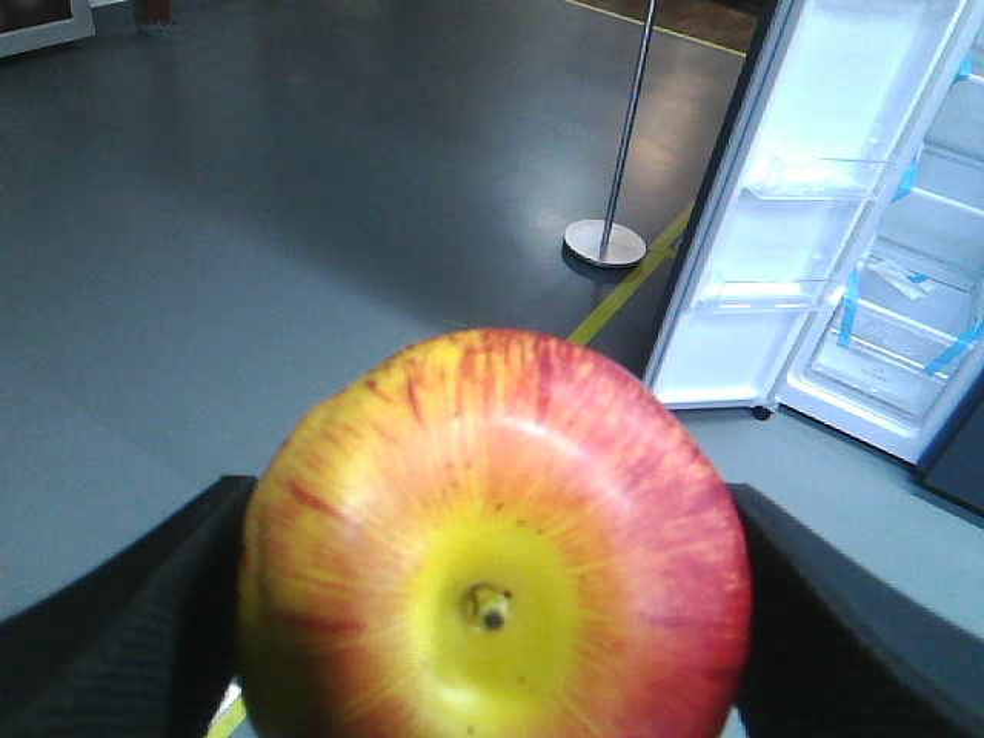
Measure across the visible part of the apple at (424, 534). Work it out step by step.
Real size ≈ 6.6 cm
Edges: (243, 534), (743, 534)
Size in the image = 743 - 243 = 500 px
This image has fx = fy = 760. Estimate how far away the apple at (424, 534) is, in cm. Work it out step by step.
Depth = focal length * real size / size in the image = 760 * 6.6 / 500 = 10.0 cm
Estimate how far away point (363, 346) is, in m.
1.943
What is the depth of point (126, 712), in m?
0.077
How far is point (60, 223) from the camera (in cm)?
220.0
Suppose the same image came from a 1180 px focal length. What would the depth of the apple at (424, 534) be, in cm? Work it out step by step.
Depth = focal length * real size / size in the image = 1180 * 6.6 / 500 = 15.6 cm
